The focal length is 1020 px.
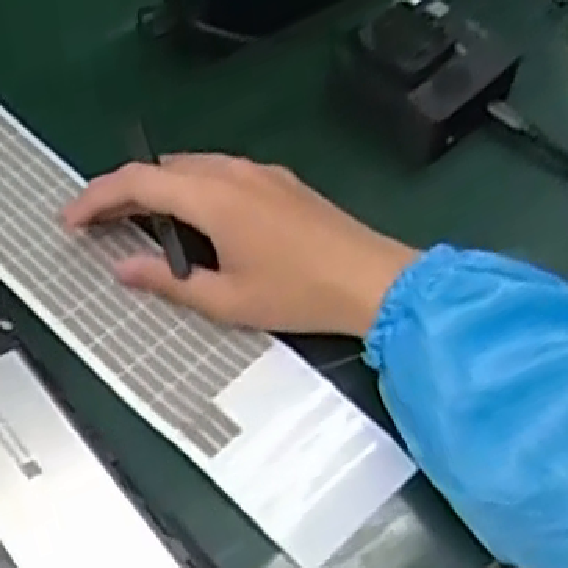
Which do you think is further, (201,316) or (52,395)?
(201,316)

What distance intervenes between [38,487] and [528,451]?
19.5cm

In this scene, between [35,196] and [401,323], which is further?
[35,196]

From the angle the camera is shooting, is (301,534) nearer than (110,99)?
Yes

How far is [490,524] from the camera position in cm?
41.7

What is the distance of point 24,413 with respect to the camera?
425mm

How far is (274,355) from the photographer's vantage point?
1.548 feet

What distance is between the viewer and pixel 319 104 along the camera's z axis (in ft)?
1.906

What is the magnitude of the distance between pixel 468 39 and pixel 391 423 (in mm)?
221

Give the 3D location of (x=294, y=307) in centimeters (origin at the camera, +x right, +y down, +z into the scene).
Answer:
(0.5, 1.1, 46.0)

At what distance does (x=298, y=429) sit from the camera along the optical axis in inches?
17.82

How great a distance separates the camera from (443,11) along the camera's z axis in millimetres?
563

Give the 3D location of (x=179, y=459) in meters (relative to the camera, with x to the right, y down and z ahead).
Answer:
(-0.046, 0.076, 0.440)

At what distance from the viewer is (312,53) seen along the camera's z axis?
0.573 m

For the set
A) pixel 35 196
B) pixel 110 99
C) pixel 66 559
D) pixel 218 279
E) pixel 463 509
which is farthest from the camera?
pixel 110 99

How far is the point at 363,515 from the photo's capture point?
0.435 m

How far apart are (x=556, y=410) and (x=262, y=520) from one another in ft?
0.419

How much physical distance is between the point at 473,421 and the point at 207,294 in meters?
0.137

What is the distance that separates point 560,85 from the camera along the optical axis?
1.916 feet

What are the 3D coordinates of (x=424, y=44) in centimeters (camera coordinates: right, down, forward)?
(7.1, -12.1, 53.1)

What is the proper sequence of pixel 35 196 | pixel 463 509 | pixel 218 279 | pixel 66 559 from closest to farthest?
pixel 66 559 < pixel 463 509 < pixel 218 279 < pixel 35 196

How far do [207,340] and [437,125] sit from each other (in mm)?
163

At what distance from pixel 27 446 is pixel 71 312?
89 mm
